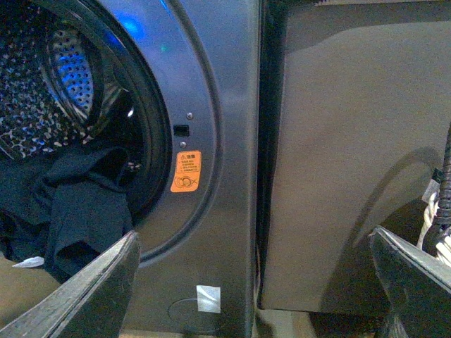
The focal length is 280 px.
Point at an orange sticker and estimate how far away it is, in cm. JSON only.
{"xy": [184, 171], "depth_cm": 35.6}
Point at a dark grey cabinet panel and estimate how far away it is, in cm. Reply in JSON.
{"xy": [345, 141], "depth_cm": 33.4}
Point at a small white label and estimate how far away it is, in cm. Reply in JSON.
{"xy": [28, 263], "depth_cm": 42.2}
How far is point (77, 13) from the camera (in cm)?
28.3
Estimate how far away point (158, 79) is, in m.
0.303
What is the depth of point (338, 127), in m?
0.327
